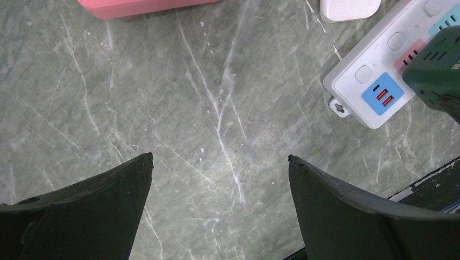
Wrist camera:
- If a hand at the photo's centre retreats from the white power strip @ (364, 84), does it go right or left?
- left
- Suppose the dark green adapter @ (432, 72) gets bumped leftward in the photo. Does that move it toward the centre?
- yes
